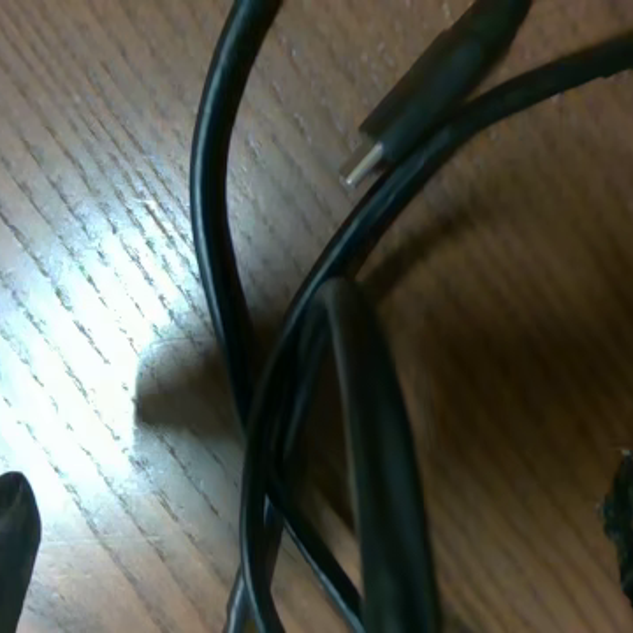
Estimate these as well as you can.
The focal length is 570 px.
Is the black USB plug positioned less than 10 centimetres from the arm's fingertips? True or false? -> True.
